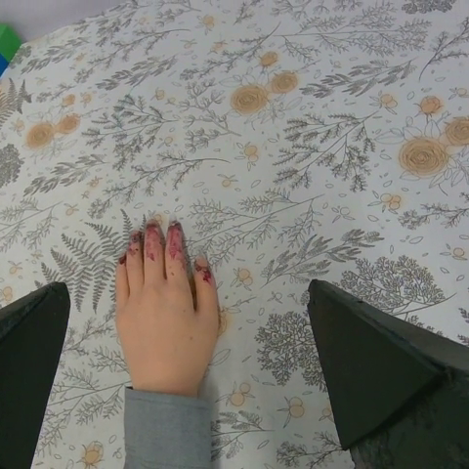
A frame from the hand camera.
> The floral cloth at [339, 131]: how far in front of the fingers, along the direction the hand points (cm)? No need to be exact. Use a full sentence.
For the fingertips to be even with the floral cloth at [339, 131], the arm must advance 26 cm.
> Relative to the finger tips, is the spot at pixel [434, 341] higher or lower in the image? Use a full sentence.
In the image, the spot at pixel [434, 341] appears lower than the finger tips.
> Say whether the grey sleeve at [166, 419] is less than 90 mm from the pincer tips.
No
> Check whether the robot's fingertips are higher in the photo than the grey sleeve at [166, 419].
Yes.
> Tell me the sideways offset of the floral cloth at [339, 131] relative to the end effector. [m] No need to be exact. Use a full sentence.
Measured sideways from the fingers, the position of the floral cloth at [339, 131] is 0.15 m right.
